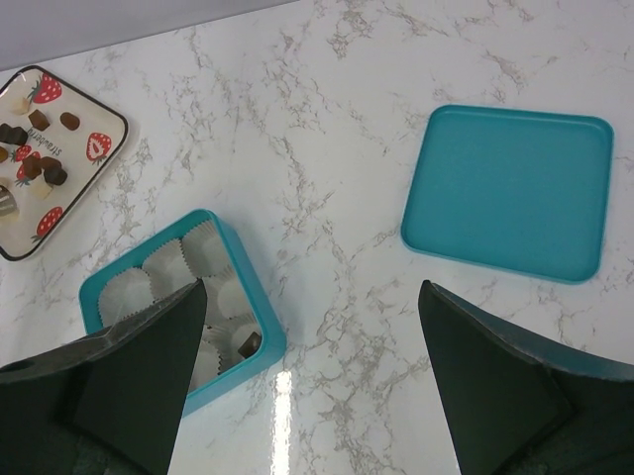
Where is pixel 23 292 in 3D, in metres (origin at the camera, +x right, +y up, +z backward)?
(-0.412, -0.076, -0.539)

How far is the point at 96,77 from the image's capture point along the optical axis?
67.1 cm

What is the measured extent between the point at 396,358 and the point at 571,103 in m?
0.340

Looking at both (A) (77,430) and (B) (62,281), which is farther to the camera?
(B) (62,281)

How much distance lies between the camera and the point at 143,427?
96 mm

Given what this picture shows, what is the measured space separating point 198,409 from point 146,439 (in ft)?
1.132

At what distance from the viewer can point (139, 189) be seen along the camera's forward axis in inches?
21.64

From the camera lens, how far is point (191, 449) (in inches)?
15.77

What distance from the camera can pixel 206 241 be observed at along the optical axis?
0.459 metres

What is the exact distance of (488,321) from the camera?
101 millimetres

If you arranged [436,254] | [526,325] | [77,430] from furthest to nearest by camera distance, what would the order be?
1. [436,254]
2. [526,325]
3. [77,430]

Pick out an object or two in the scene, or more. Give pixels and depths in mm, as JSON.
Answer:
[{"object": "teal lid", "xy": [510, 193], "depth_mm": 405}]

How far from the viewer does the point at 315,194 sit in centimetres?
47.0

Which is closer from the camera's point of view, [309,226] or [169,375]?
[169,375]

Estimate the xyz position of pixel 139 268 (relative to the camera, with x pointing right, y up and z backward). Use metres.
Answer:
(-0.213, -0.037, -0.465)

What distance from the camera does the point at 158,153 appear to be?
0.564 m

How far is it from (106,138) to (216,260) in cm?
32.0

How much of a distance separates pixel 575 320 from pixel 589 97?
25.0 cm
